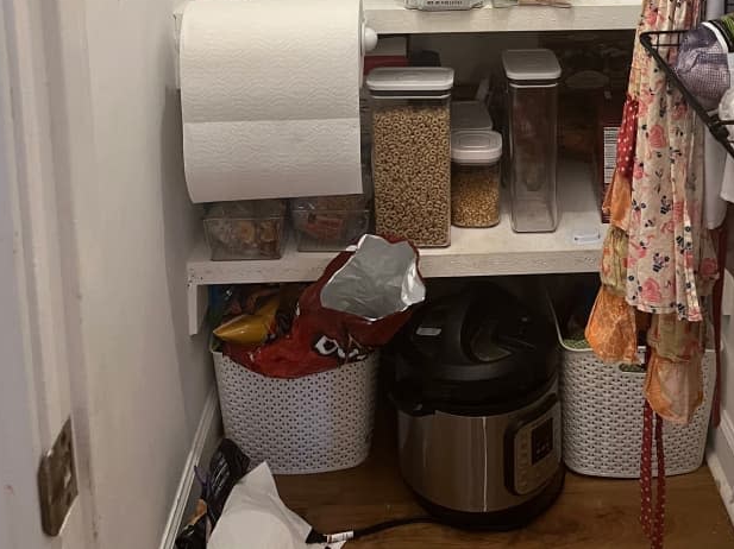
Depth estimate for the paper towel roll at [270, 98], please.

I'd say 2.58 m.

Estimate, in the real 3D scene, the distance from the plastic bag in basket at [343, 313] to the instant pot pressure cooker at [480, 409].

About 0.26 m, straight-line.

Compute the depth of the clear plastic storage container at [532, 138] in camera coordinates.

About 2.81 m from the camera.

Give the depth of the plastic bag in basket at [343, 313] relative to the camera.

Maybe 2.77 m.

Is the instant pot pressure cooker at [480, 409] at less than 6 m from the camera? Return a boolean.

True

